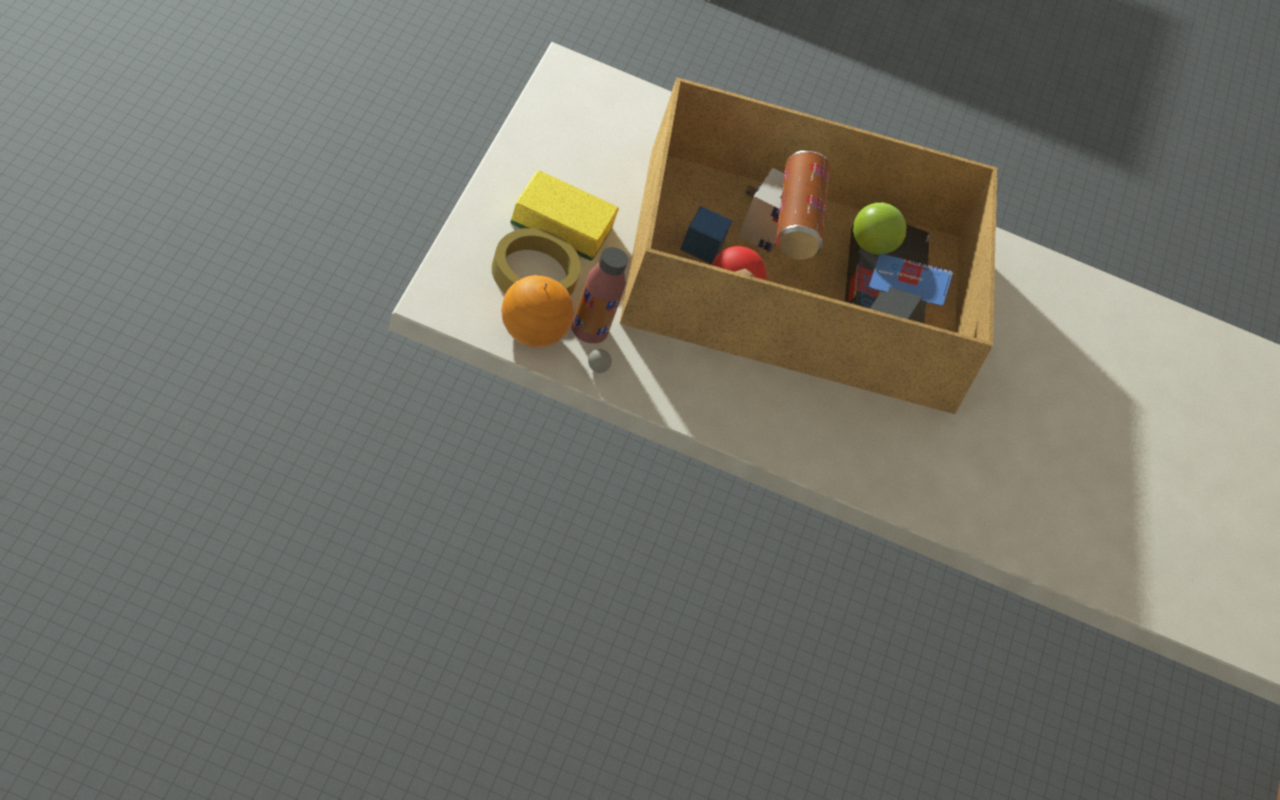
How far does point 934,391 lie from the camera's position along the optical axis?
2523mm

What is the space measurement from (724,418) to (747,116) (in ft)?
1.34

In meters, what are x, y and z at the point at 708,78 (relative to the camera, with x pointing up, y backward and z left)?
(0.581, -4.014, -0.124)

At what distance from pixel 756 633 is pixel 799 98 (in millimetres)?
1210

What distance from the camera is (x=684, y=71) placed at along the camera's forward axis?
4.01 m

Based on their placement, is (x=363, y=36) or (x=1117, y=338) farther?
(x=363, y=36)

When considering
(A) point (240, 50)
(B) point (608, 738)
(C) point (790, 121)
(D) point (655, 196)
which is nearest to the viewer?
(D) point (655, 196)

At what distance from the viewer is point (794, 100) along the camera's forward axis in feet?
13.24

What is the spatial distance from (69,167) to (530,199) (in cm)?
121.8

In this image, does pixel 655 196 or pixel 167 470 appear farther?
pixel 167 470

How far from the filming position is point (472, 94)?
3.83 m

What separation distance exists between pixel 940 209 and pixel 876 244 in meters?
0.21

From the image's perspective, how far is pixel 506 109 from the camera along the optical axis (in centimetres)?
382.5

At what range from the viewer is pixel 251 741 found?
2.91 m

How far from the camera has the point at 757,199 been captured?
8.510 feet

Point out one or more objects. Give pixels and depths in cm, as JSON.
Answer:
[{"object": "sponge", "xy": [565, 213], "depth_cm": 254.9}, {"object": "cube", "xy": [706, 235], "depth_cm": 257.2}]

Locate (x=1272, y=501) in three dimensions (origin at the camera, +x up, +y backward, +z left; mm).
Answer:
(-118, -2583, -736)

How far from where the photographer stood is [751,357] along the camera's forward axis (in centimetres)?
251.9
